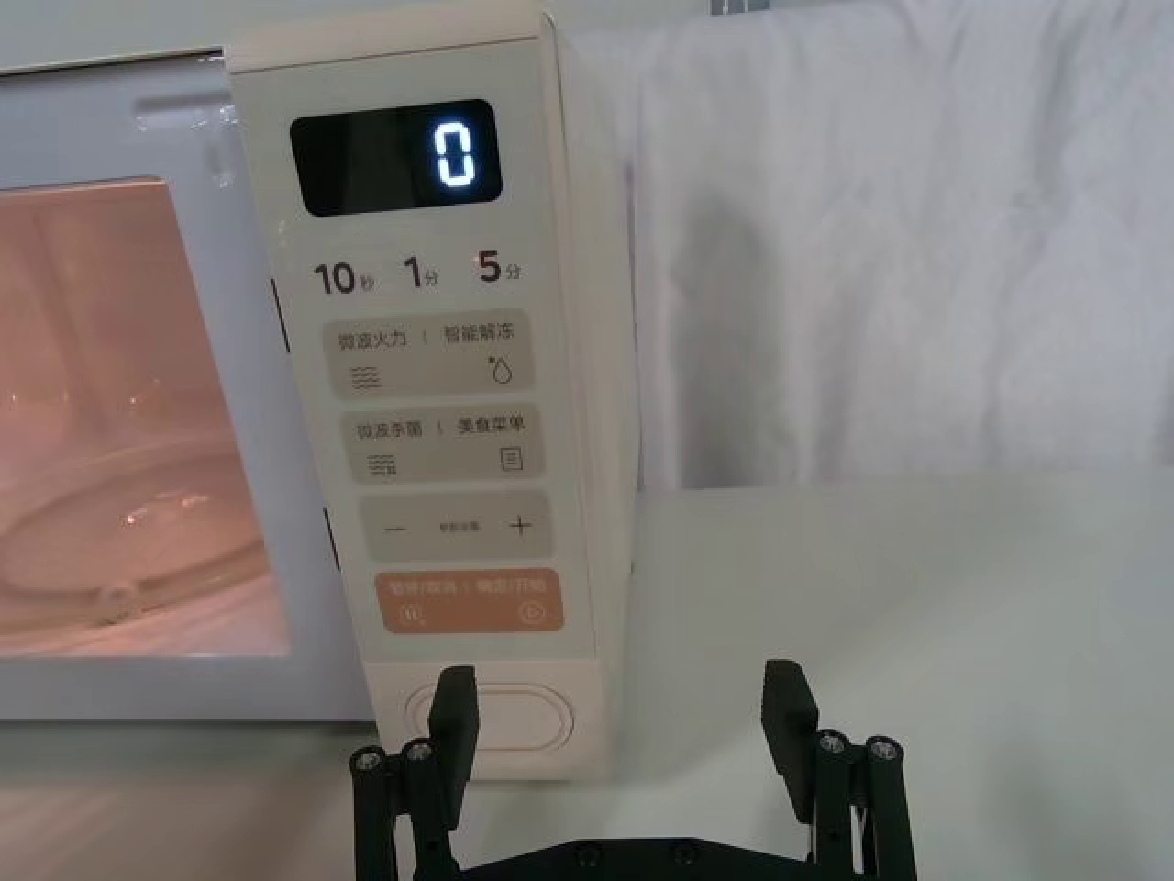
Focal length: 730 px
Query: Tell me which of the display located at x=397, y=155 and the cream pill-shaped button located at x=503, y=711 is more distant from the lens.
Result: The cream pill-shaped button
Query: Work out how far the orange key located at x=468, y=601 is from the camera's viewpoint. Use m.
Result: 0.227 m
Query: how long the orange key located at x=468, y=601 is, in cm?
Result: 5.8 cm
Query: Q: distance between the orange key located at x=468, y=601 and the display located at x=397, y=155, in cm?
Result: 13.1 cm
